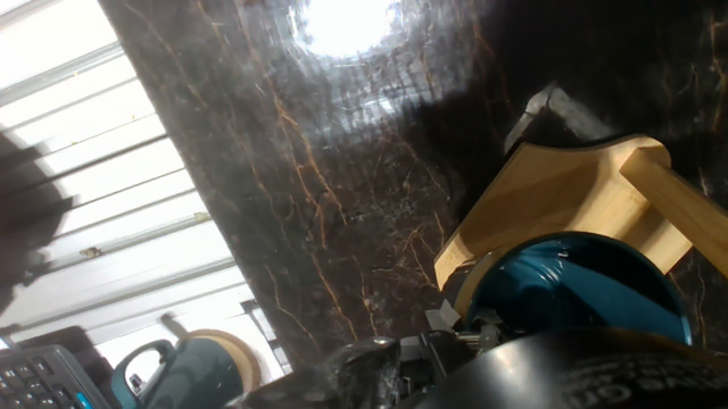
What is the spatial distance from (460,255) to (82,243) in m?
0.313

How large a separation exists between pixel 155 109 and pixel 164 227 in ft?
0.322

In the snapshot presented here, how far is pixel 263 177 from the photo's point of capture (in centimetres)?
39.5

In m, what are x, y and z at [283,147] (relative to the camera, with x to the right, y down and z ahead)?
(-0.065, -0.045, 0.384)

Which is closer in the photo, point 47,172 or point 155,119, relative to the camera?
point 155,119

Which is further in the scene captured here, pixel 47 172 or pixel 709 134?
pixel 47 172

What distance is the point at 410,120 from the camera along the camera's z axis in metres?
0.369

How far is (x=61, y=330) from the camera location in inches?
18.61

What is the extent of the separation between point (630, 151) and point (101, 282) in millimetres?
435

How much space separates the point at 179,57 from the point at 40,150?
142 mm

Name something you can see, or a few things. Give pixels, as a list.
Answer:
- cup [580, 283]

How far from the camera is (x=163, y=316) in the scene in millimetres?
457

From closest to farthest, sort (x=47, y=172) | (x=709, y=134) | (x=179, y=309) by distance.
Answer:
(x=709, y=134) < (x=47, y=172) < (x=179, y=309)

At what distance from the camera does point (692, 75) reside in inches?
13.47

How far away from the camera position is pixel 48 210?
1.389 feet

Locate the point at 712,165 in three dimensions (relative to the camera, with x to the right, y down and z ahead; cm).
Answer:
(24.1, -3.0, 36.5)

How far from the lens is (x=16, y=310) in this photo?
0.469 m

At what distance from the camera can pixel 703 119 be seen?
0.353 meters
